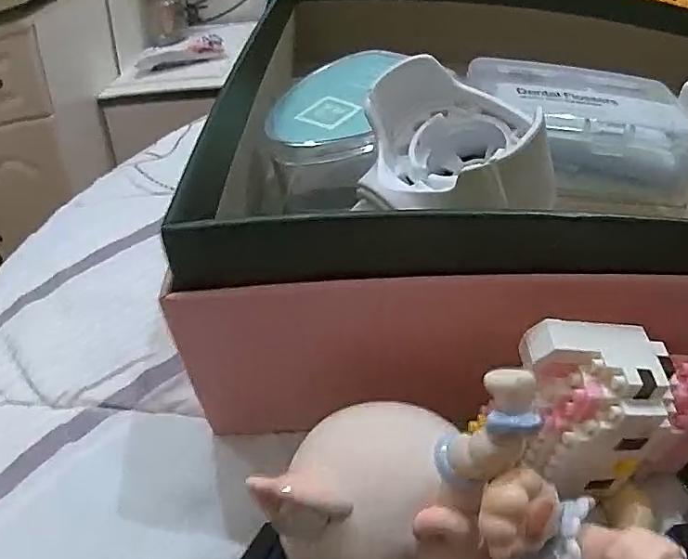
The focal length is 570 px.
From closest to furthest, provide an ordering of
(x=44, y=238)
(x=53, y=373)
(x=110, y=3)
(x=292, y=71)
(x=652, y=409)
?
(x=652, y=409)
(x=53, y=373)
(x=44, y=238)
(x=292, y=71)
(x=110, y=3)

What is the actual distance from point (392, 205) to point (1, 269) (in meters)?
0.158

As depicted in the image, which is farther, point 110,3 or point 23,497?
point 110,3

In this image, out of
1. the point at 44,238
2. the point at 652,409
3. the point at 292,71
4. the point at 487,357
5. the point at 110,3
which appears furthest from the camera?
the point at 110,3

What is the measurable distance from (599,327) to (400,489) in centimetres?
5.0

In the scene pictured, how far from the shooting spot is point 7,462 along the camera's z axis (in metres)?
0.127

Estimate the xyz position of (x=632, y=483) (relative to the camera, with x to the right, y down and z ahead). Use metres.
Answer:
(0.058, 0.041, 0.100)

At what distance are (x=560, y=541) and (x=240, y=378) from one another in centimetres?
7.3

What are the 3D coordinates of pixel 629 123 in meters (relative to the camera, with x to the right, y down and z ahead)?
(0.096, -0.059, 0.179)

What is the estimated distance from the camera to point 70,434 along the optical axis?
0.439ft

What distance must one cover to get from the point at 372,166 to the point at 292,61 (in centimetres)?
14.9

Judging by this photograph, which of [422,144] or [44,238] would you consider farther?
[44,238]

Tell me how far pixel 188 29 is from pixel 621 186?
131.7 cm

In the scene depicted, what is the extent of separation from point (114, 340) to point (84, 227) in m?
0.069

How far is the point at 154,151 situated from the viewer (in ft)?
0.803

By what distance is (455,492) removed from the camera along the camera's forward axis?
0.279 ft

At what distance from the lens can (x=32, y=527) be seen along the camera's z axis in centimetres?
11.4

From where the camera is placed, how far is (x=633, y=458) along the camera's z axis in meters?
0.096

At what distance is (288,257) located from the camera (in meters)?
0.103

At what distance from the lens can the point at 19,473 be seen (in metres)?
0.125

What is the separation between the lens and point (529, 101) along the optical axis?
18.8 cm

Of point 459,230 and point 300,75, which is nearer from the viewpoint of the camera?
point 459,230

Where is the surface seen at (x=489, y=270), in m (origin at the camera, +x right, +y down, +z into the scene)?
(0.027, -0.002, 0.104)
